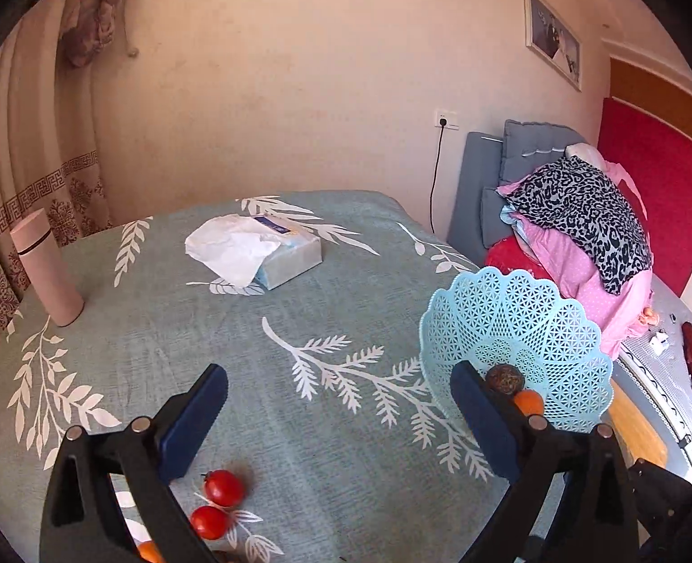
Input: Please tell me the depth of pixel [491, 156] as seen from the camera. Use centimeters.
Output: 127.3 centimeters
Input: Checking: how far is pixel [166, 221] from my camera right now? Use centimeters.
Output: 41.2 centimeters
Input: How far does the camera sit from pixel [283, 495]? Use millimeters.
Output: 155 millimeters
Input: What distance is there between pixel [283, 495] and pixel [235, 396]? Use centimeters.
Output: 9.9 centimeters
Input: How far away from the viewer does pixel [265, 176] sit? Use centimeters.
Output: 101.4 centimeters
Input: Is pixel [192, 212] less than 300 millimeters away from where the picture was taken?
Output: no
